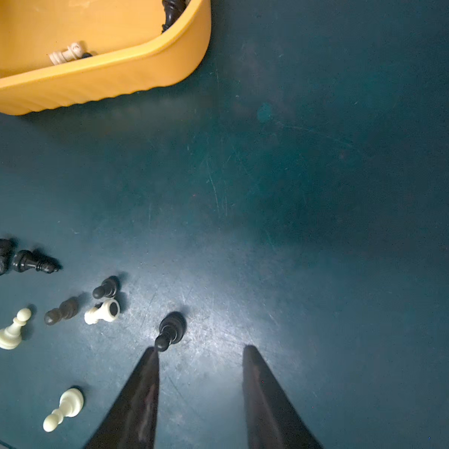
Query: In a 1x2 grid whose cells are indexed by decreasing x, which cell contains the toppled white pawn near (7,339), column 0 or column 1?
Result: column 1
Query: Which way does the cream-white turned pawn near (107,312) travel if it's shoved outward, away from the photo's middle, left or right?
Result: left
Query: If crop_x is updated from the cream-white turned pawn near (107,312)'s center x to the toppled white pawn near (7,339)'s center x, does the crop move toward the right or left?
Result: left
